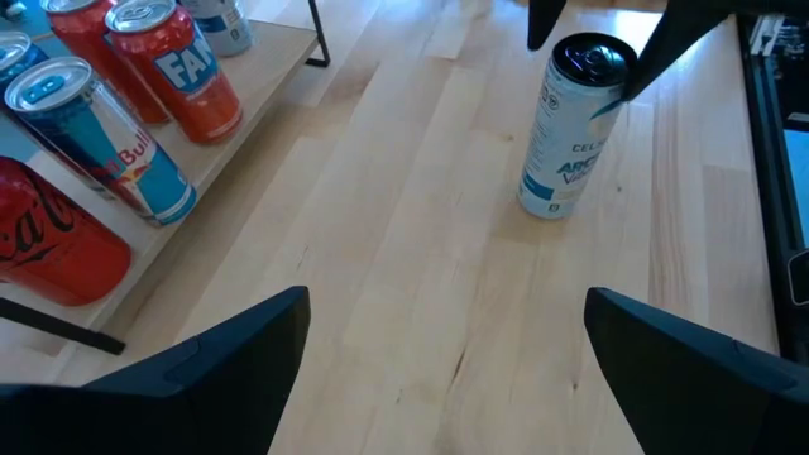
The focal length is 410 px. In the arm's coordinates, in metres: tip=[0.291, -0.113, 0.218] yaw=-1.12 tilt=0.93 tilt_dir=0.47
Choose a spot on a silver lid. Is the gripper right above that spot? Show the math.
Silver lid: pixel (52, 82)
Going straight down, the gripper lands at: (432, 426)
Error right in the picture ≈ -0.241 m
Error up in the picture ≈ 0.180 m
Picture right, in the arm's axes = (cos(yaw), sin(yaw)) = (cos(-1.12), sin(-1.12)) = (0.436, -0.900)
Picture up, in the arm's axes = (-sin(yaw), cos(yaw)) = (0.900, 0.436)
Move = error right * picture right + error up * picture up = -0.241 * (0.436, -0.900) + 0.180 * (0.900, 0.436) = (0.057, 0.295) m
New position = tip + move = (0.291, -0.113) + (0.057, 0.295) = (0.348, 0.182) m
Length of the move = sqrt(0.057^2 + 0.295^2) = 0.300 m
Lined up (within 0.02 m)? 0.300 >= 0.02, so no
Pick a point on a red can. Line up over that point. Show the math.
Red can: pixel (158, 38)
Going straight down, the gripper lands at: (432, 426)
Error right in the picture ≈ -0.205 m
Error up in the picture ≈ 0.254 m
Picture right, in the arm's axes = (cos(yaw), sin(yaw)) = (cos(-1.12), sin(-1.12)) = (0.436, -0.900)
Picture up, in the arm's axes = (-sin(yaw), cos(yaw)) = (0.900, 0.436)
Move = error right * picture right + error up * picture up = -0.205 * (0.436, -0.900) + 0.254 * (0.900, 0.436) = (0.139, 0.295) m
New position = tip + move = (0.291, -0.113) + (0.139, 0.295) = (0.430, 0.182) m
Length of the move = sqrt(0.139^2 + 0.295^2) = 0.326 m
Already lined up (within 0.02 m)? 0.326 >= 0.02, so no
